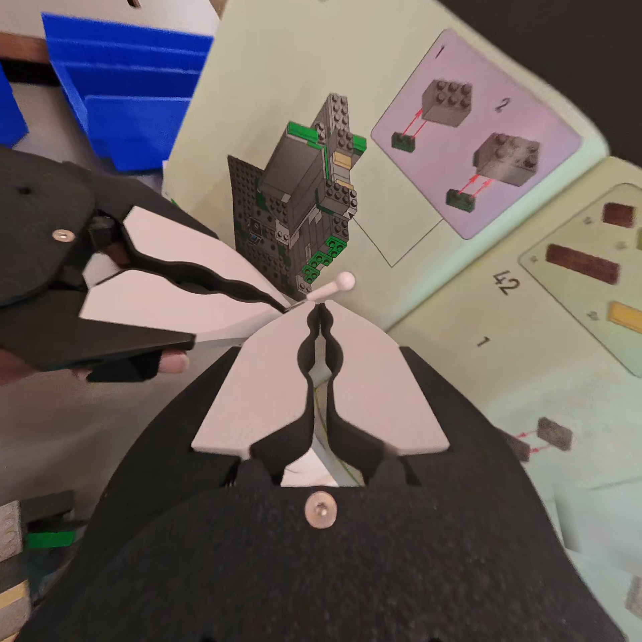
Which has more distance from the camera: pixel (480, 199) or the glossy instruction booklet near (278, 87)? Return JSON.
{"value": "glossy instruction booklet near (278, 87)"}
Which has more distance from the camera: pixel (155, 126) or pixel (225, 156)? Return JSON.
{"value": "pixel (155, 126)"}
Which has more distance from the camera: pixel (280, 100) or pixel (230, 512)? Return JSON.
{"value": "pixel (280, 100)"}
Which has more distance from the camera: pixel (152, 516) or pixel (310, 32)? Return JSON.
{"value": "pixel (310, 32)"}
